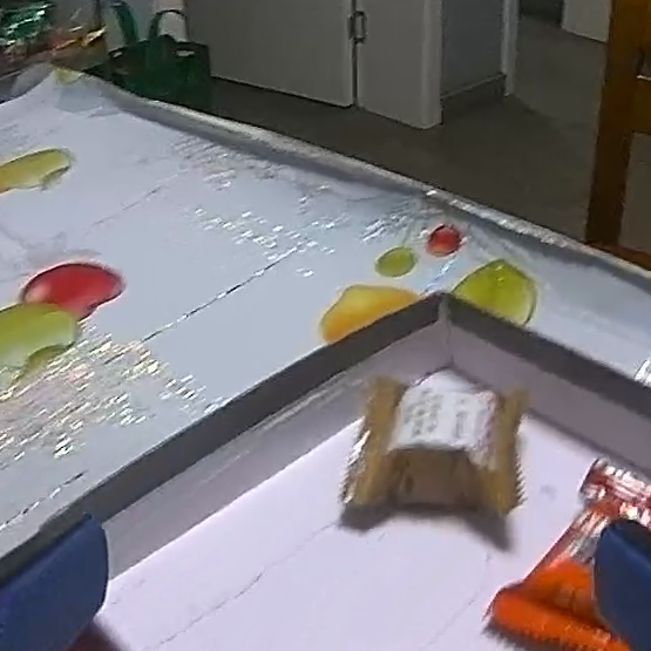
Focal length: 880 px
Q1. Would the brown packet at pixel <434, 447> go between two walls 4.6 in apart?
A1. yep

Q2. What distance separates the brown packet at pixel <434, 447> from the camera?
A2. Its depth is about 0.294 m.

